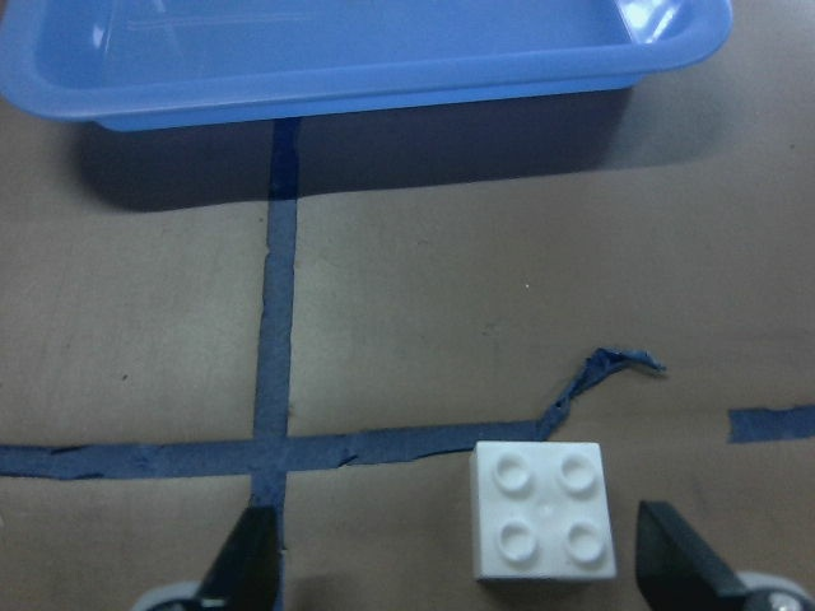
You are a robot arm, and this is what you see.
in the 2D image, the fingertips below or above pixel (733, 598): Above.
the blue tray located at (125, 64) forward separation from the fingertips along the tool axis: 0.103 meters.
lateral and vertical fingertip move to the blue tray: 0.131 meters left and 0.148 meters up.
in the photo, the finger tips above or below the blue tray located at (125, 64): Below.
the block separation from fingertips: 0.025 meters.
